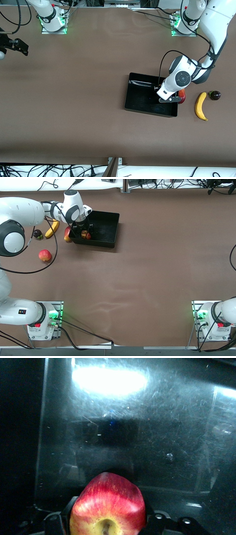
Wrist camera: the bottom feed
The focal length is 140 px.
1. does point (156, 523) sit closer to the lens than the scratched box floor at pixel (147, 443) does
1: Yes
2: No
1: Yes
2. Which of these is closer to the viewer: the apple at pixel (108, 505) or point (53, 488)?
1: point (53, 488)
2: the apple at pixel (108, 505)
2: the apple at pixel (108, 505)
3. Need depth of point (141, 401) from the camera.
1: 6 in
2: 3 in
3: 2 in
1: 6 in
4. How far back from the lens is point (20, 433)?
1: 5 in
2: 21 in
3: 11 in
1: 5 in
